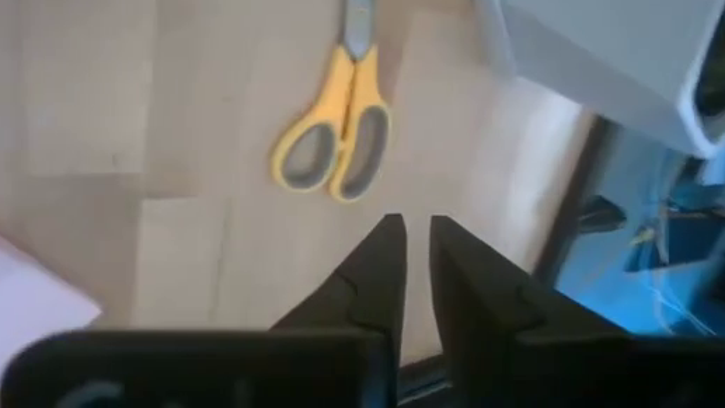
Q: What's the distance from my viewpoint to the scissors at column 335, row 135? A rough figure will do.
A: 278 millimeters.
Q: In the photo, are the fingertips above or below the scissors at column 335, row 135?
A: Below.
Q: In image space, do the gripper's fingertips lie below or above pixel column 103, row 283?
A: Above.
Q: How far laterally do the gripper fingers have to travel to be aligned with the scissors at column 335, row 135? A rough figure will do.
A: Left: 38 millimeters.
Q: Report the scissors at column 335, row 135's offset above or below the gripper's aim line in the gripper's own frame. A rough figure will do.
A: Down: 30 millimeters.
